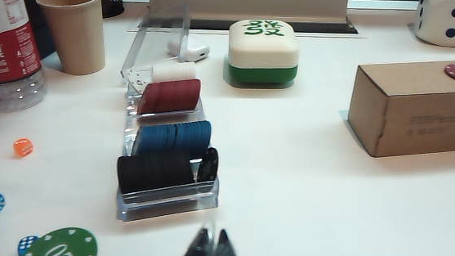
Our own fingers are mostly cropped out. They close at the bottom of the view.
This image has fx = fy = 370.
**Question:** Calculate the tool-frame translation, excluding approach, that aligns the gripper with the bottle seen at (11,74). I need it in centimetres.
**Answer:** 23.6 cm left / 8.6 cm down

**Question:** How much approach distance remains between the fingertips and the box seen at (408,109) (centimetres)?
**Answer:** 22.0 cm

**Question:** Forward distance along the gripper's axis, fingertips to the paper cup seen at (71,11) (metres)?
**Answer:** 0.355 m

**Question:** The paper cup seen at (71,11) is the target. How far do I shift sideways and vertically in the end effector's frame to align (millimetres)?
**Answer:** 197 mm left / 43 mm down

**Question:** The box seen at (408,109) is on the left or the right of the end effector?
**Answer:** right

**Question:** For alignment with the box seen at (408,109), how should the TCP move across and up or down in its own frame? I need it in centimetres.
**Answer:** 15.0 cm right / 9.1 cm down

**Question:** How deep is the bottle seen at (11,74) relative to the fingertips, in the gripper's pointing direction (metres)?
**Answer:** 0.278 m

